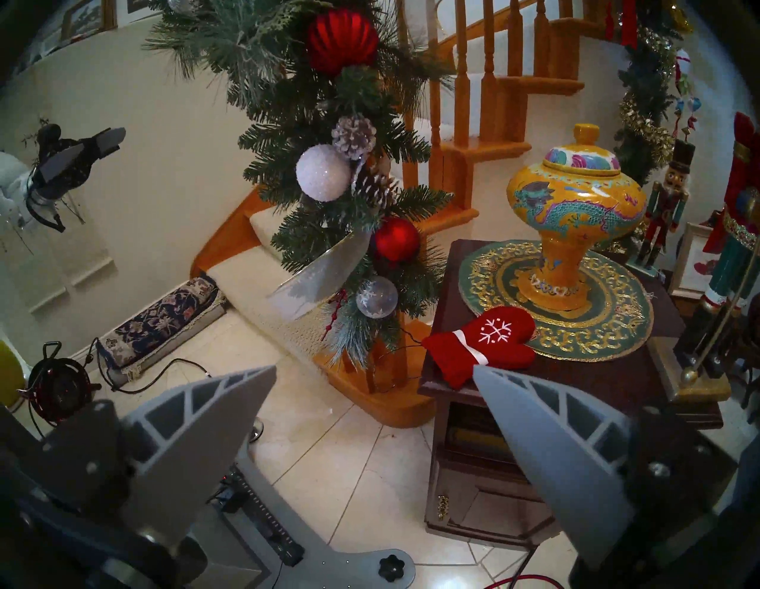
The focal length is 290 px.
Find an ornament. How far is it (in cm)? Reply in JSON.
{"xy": [323, 170], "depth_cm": 33.2}
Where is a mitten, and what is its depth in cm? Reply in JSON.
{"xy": [494, 338], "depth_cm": 29.1}
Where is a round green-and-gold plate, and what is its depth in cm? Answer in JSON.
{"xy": [613, 326], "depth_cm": 30.2}
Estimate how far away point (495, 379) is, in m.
0.091
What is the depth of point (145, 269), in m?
1.385
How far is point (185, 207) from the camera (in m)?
1.446
